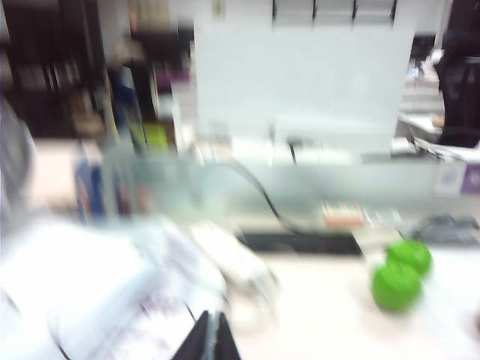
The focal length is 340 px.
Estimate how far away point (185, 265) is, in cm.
58.1
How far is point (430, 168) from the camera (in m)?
0.764
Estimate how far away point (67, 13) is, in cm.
300.1
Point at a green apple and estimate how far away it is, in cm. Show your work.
Pixel: (395, 284)
Opposite edges: (396, 262), (396, 310)
Apparent span = 310 − 262 = 48 px
True span ≈ 7.5 cm
Depth = focal length × true span / apparent span = 340 × 7.5 / 48 = 53.1 cm
